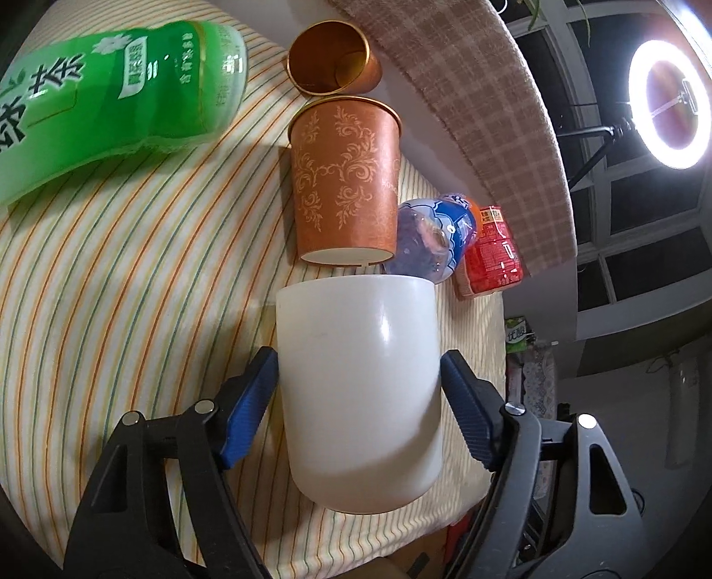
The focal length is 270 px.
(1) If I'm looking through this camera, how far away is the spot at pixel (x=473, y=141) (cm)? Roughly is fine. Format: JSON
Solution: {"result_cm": 29}
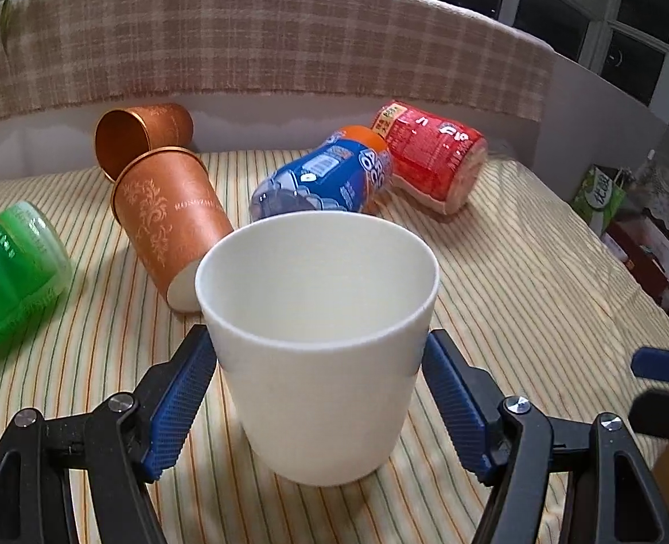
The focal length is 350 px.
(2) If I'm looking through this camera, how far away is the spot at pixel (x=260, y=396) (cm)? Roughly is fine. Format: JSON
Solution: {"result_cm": 10}
